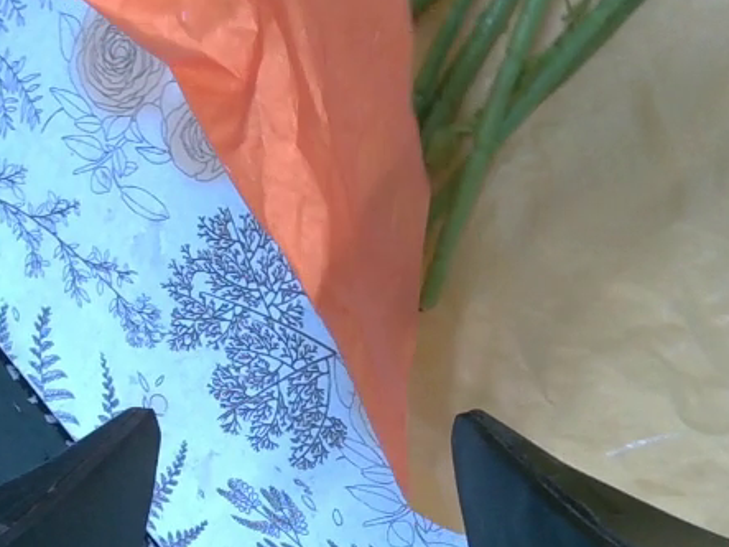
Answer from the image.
[INFO] distance, fingertips to the orange paper at x=278, y=35: 0.103 m
